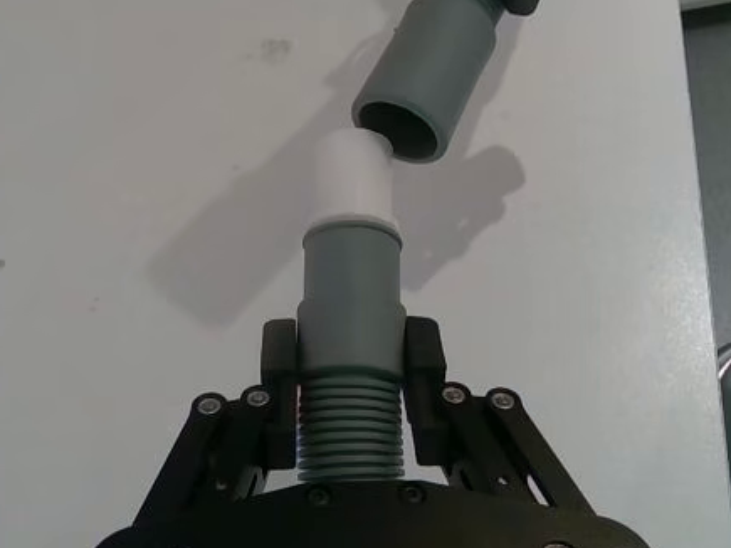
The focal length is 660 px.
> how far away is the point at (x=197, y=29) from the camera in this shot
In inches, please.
16.1 inches
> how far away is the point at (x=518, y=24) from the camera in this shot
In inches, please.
15.0 inches
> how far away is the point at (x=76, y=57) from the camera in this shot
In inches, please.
16.6 inches
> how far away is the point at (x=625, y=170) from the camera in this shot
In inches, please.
12.8 inches
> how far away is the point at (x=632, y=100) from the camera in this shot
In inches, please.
13.6 inches
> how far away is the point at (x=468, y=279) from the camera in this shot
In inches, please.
12.2 inches
